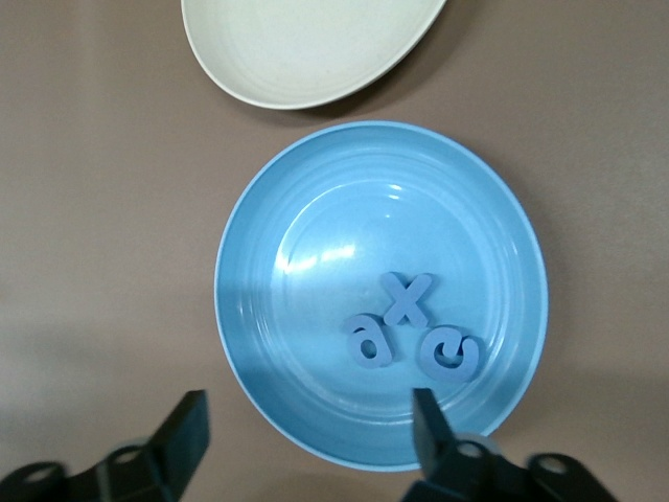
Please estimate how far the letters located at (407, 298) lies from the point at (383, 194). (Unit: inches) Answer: 2.6 in
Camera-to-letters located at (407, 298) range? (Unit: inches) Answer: 9.4 in
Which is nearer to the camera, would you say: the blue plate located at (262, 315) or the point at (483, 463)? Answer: the point at (483, 463)
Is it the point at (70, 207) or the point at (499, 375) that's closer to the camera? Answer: the point at (499, 375)
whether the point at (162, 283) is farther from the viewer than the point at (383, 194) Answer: yes
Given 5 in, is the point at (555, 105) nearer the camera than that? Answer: no
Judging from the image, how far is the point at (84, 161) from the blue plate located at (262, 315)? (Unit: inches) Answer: 9.6 in
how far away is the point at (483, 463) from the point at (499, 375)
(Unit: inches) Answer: 4.8 in
